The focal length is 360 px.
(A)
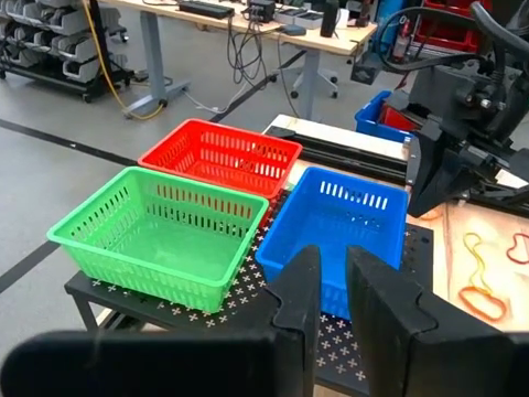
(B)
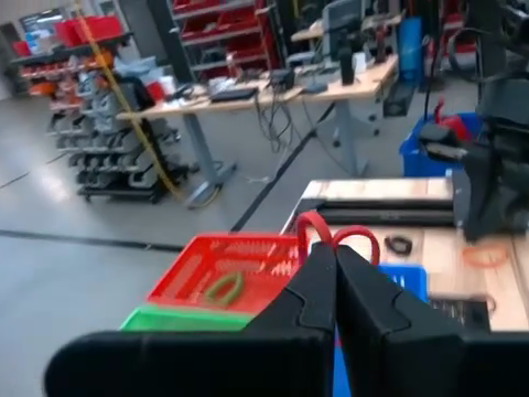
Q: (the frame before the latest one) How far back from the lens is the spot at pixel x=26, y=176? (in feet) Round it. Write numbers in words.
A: seven feet
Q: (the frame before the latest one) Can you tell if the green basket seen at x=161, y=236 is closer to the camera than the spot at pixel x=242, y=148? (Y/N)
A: Y
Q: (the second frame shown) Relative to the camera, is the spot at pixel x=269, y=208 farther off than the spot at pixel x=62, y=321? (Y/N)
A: Y
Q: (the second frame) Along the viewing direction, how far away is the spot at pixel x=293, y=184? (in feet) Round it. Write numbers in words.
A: nine feet
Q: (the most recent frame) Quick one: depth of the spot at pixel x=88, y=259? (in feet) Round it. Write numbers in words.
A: eight feet
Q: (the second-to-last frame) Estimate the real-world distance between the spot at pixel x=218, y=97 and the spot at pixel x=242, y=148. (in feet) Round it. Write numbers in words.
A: nine feet
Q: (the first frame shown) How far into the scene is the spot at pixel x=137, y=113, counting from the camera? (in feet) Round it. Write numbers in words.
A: nine feet
